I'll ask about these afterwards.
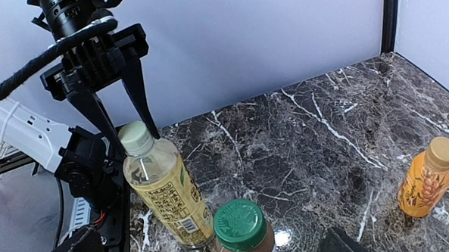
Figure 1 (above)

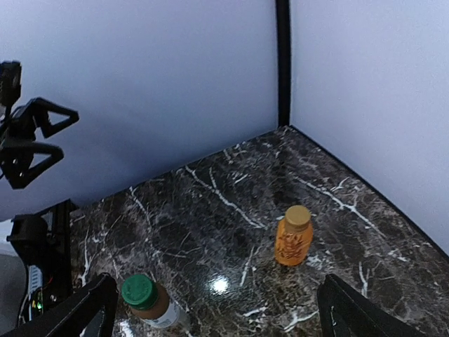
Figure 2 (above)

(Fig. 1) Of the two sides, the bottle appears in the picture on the left.
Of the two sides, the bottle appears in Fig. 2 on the right.
